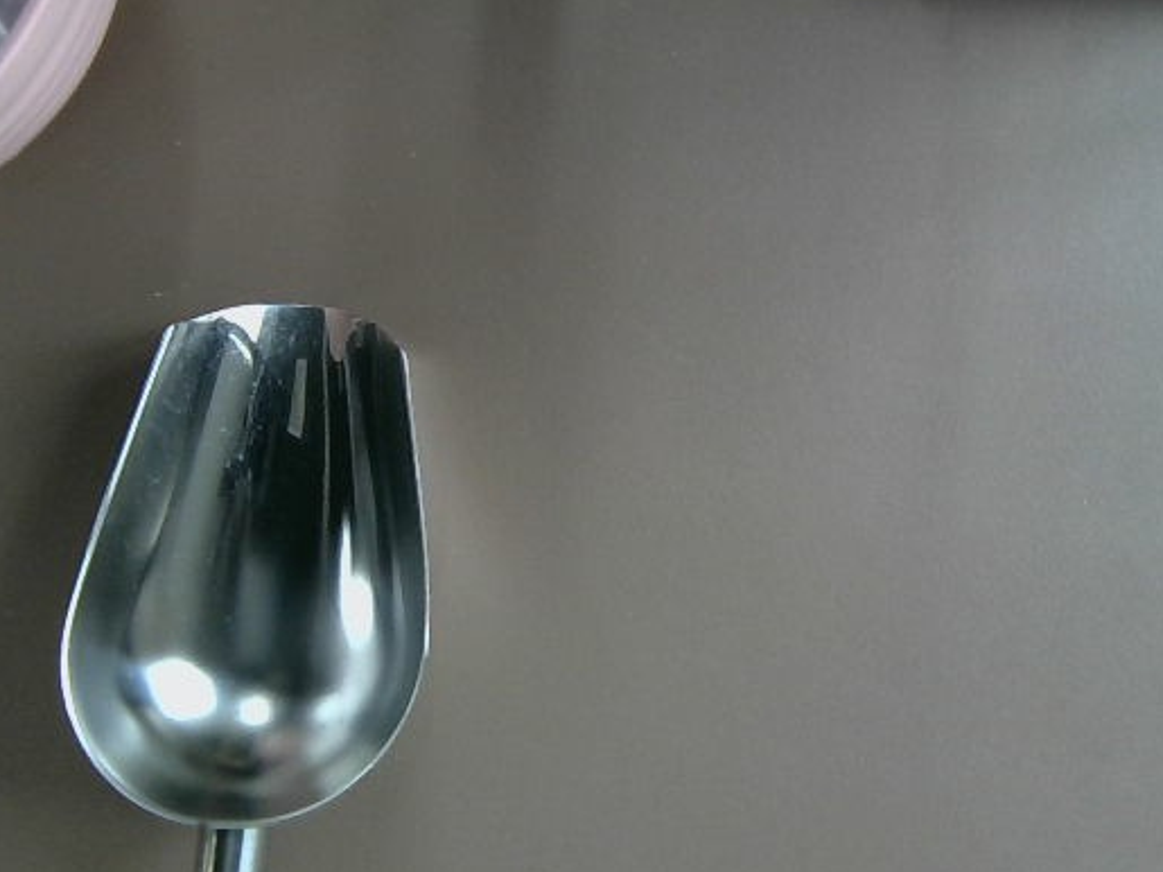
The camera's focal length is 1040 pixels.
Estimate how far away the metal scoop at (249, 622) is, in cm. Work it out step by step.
Physical span ≈ 14.7 cm
Edges: (184, 820), (352, 316)
Apparent span = √((352 - 184)² + (820 - 316)²) = 531 px
Depth = focal length · physical span / apparent span = 1040 · 14.7 / 531 = 28.8 cm
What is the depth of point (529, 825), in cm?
33.1
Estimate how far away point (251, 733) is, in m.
0.298
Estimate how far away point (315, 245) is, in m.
0.324
